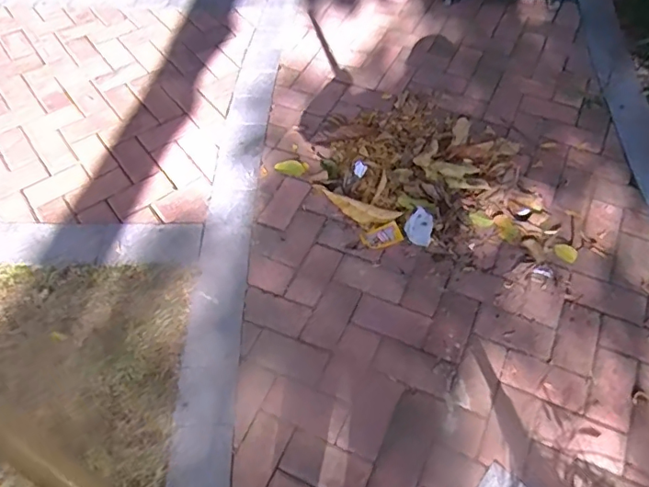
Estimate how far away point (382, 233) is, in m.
1.508
